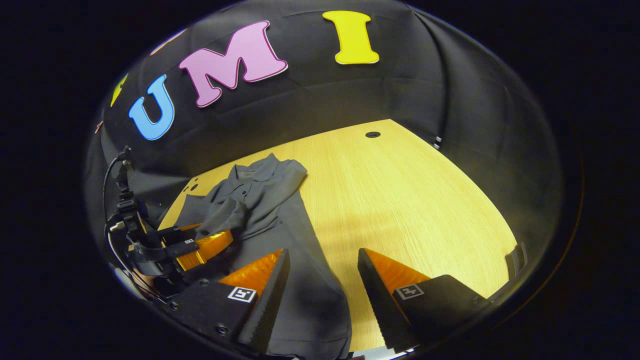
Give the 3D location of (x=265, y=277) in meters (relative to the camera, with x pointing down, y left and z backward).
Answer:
(0.075, 0.039, -0.092)

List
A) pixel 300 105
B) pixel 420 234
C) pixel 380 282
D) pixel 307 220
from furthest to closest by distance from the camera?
1. pixel 300 105
2. pixel 307 220
3. pixel 420 234
4. pixel 380 282

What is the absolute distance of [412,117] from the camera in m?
0.568

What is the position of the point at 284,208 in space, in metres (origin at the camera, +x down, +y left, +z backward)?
(0.057, 0.074, -0.325)

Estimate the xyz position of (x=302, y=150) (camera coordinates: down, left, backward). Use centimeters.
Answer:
(-14.0, 6.3, -57.0)

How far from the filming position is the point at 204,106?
413 millimetres

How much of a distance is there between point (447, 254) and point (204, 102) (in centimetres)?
81.4

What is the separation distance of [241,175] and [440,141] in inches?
33.68

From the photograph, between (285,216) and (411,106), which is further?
(411,106)

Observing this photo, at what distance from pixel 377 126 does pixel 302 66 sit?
0.394 meters

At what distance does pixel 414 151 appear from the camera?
39.8cm

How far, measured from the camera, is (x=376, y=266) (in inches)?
4.07

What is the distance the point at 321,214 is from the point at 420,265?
21.3 cm

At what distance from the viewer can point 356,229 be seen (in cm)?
26.4

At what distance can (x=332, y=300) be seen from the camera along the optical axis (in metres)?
0.166

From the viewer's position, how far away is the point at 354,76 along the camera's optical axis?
0.447 m

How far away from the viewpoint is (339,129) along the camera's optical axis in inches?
25.48

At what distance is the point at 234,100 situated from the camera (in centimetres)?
44.0

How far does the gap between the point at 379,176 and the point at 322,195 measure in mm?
141

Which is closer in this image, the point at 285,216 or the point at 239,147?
the point at 285,216

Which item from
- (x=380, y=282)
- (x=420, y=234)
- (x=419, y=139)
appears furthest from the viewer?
(x=419, y=139)

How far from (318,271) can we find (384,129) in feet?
1.904

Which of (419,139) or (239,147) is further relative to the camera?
(239,147)
